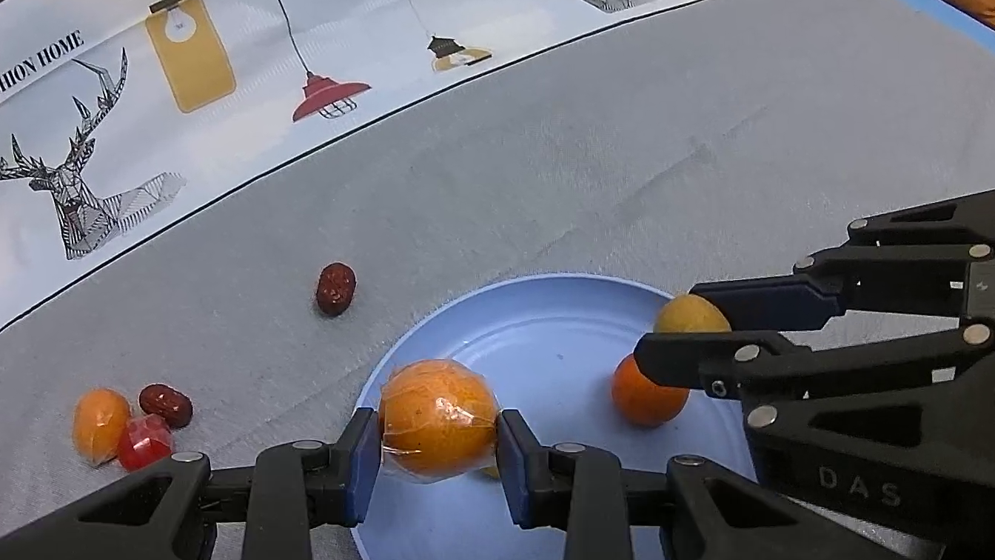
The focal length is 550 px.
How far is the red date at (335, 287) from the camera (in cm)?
34.0
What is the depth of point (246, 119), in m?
0.477
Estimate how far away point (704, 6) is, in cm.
59.8
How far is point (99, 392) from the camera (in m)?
0.266
